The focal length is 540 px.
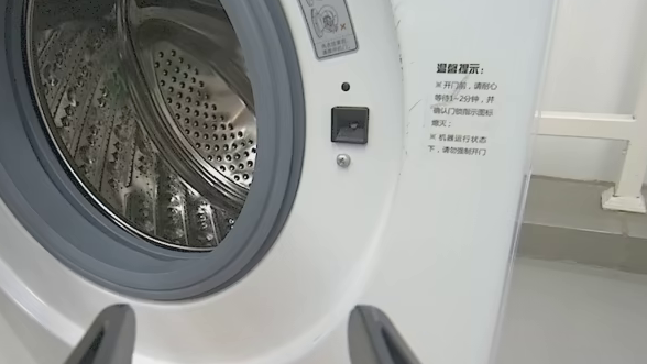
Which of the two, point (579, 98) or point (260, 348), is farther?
point (579, 98)

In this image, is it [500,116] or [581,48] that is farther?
[581,48]

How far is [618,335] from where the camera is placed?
0.91m

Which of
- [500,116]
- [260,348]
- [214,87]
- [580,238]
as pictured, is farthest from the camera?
[580,238]

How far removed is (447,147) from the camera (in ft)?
1.01

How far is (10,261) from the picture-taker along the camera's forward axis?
507mm

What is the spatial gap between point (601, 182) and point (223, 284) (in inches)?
43.64

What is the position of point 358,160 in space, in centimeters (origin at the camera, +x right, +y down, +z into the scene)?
(2.0, -1.3, 34.7)

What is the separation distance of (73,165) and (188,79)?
0.26 m

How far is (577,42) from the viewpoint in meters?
1.30

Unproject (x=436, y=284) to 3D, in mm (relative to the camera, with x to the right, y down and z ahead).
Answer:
(66, 61, 334)

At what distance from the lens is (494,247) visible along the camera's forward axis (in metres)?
0.32

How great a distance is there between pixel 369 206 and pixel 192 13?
0.50 m

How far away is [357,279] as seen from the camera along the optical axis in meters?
0.37

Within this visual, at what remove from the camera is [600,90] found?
51.29 inches

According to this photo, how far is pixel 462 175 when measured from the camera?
1.016ft

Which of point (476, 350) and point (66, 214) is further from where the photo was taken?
point (66, 214)

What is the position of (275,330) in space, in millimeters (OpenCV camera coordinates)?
(-37, 116, 416)

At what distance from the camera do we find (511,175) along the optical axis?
11.90 inches

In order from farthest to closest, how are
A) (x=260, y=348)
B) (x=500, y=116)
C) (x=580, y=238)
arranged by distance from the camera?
1. (x=580, y=238)
2. (x=260, y=348)
3. (x=500, y=116)

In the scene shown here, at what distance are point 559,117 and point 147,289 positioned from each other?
3.300ft

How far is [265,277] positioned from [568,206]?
3.187ft

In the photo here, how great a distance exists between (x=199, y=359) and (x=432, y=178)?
0.27 meters
